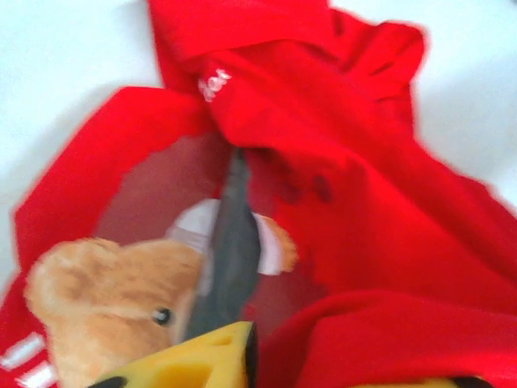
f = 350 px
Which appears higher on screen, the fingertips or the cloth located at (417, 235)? The cloth located at (417, 235)
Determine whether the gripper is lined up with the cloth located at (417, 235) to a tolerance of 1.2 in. No
